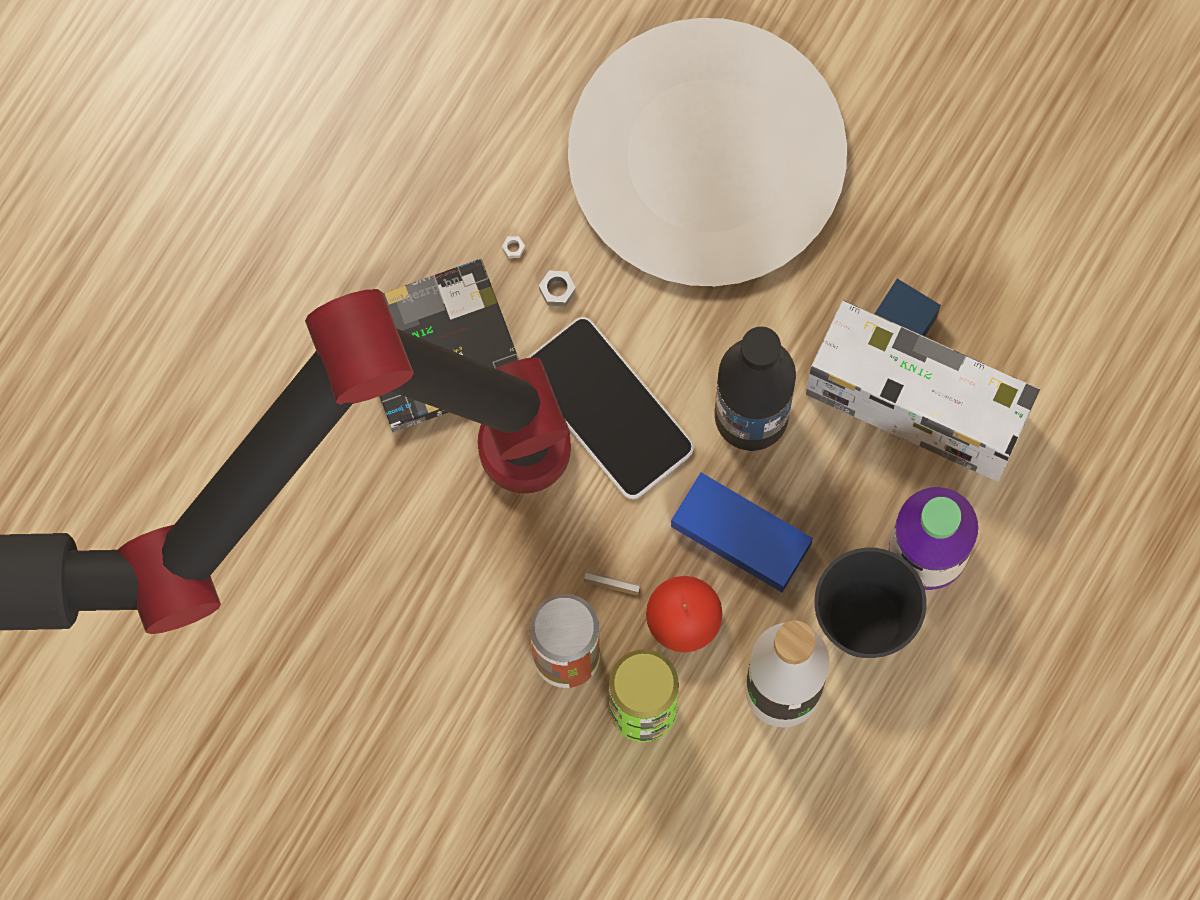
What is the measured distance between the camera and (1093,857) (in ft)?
10.634

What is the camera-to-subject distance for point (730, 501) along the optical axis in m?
3.276

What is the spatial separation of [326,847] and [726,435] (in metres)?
0.455

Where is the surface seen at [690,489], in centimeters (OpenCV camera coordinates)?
(7.2, 3.1, 327.8)

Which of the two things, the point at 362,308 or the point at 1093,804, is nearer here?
the point at 362,308

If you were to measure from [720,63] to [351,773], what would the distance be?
0.652 meters

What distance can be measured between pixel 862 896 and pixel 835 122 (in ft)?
2.057

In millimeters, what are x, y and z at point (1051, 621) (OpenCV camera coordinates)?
(359, 136, 3282)

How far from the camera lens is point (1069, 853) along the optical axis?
3.242 metres

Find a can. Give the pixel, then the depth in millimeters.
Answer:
(643, 695), 3135 millimeters

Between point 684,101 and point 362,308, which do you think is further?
point 684,101

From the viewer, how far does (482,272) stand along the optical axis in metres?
3.320

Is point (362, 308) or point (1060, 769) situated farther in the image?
point (1060, 769)

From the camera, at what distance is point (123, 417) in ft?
10.897

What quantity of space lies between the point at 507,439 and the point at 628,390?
0.650 ft

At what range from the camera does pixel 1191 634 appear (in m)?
3.279

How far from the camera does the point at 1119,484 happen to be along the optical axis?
10.844 feet

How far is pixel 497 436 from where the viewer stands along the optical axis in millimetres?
3153
